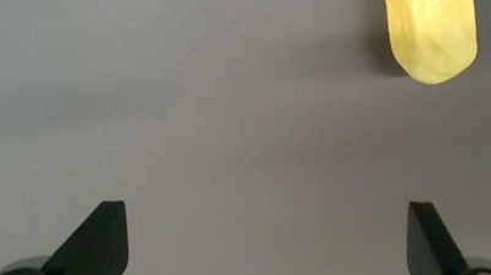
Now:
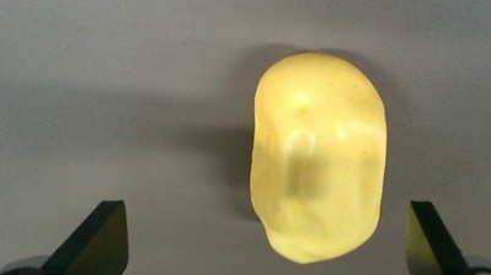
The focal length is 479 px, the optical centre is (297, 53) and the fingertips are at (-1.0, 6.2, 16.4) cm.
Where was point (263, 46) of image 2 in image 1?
out of view
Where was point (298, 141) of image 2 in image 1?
[420, 5]
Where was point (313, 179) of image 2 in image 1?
[433, 26]
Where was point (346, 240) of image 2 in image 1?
[461, 59]
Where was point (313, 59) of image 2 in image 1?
out of view
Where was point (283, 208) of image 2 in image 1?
[418, 46]
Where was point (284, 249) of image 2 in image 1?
[422, 75]
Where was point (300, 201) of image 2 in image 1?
[428, 40]
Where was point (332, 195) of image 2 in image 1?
[446, 33]
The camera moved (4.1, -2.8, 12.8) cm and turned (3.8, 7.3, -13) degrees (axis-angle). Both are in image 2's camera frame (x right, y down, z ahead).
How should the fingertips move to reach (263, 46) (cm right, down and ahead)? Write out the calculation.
Match in image 1: out of view, so can't triangulate
Depth ~ 21.1 cm
Right of the camera = (x - centre x) * depth / focal length = (263 - 297) * 21.1 / 479 = -1.5 cm
Down from the camera = (y - centre y) * depth / focal length = (46 - 53) * 21.1 / 479 = -0.3 cm
From the fingertips = (right, down, depth) - fingertips = (-1.5, -0.3, 21.1) - (-1.0, 6.2, 16.4) = (-0.5, -6.5, 4.7) cm
Is that point where the fingertips would close? no
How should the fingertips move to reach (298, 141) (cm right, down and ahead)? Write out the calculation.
Match in image 1: (420, 5)
Lens distortion: small
Corrected for the turn = (420, 5) rotated by (-3.8, -7.3, 13) degrees = (361, 59)
Disparity in y = 59 - 141 = -82 px
Pixels from centre = 59 - 53 = 6 px
Depth = (focal length * move down - pixels from centre * move ahead) / disparity = (479 * (-2.8) - 6 * 12.8) / (-82) = (-1341.2 - 76.8) / (-82) = -1418 / (-82) = 17.3 cm
Right of the camera = (x - centre x) * depth / focal length = (298 - 297) * 17.3 / 479 = 0.0 cm
Down from the camera = (y - centre y) * depth / focal length = (141 - 53) * 17.3 / 479 = 3.2 cm
From the fingertips = (right, down, depth) - fingertips = (0.0, 3.2, 17.3) - (-1.0, 6.2, 16.4) = (1.0, -3.0, 0.9) cm
Is that point where the fingertips would close? no
